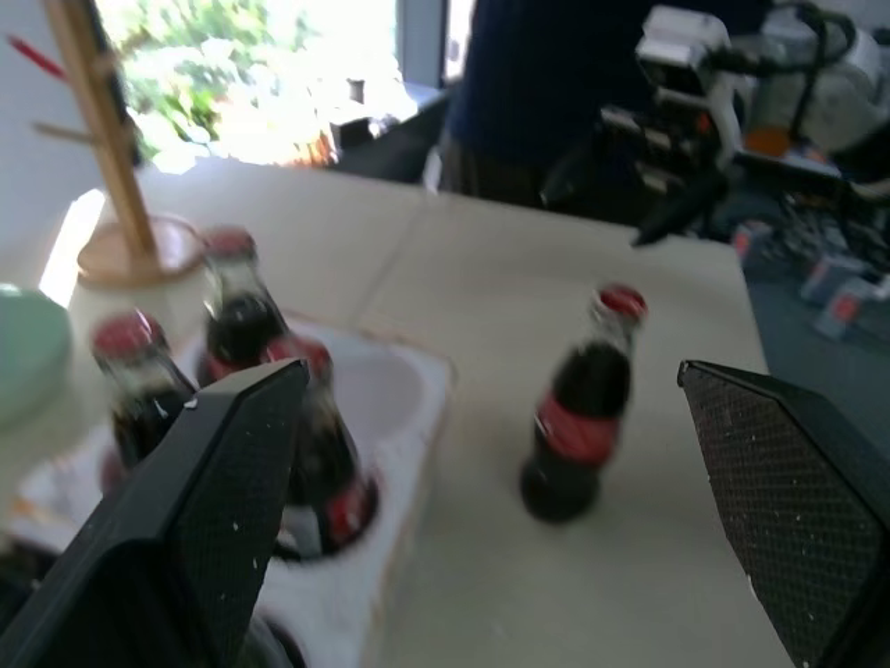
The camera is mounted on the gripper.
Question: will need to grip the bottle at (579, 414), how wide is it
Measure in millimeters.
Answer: 45

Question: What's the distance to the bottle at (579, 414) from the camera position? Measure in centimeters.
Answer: 32.0

